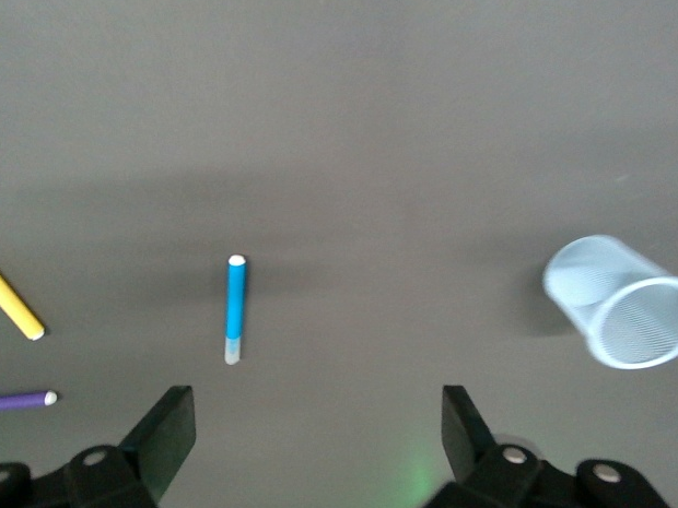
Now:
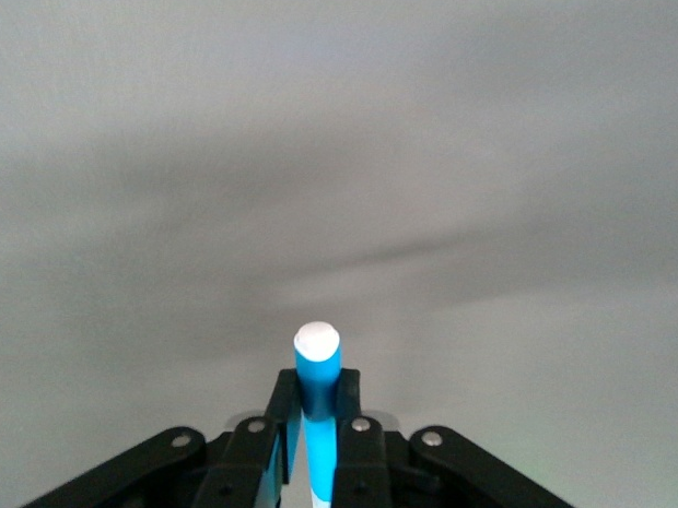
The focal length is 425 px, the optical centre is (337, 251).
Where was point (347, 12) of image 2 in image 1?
[317, 112]
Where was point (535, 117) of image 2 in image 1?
[401, 172]
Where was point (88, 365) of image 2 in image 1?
[144, 274]
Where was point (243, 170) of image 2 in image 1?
[257, 175]
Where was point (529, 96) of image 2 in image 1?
[399, 162]
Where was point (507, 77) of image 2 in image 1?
[388, 151]
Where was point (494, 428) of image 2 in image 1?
[380, 357]
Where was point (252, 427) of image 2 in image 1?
on the gripper
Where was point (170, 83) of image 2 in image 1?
[231, 129]
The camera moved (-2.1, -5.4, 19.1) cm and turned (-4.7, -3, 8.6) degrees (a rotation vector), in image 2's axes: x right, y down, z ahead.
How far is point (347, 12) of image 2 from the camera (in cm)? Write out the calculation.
Match in image 1: (317, 112)
Lens distortion: small
Corrected for the turn = (317, 112) rotated by (4.7, 3, -8.6) degrees = (315, 76)
Disparity in y = 76 - 12 = 64 px
Pixels from centre = 76 - 251 = -175 px
Depth = (focal length · move down - pixels from centre · move ahead) / disparity = (425 · (-5.4) - (-175) · 19.1) / 64 = (-2295 - (-3342.5)) / 64 = 1047.5 / 64 = 16.4 cm
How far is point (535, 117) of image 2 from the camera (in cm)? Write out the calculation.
Match in image 1: (401, 172)
Lens distortion: small
Corrected for the turn = (401, 172) rotated by (4.7, 3, -8.6) degrees = (410, 124)
Disparity in x = 410 - 535 = -125 px
Pixels from centre = 410 - 337 = 73 px
Depth = (focal length · move right - pixels from centre · move ahead) / disparity = (425 · (-2.1) - 73 · 19.1) / (-125) = (-892.5 - 1394.3) / (-125) = -2286.8 / (-125) = 18.3 cm
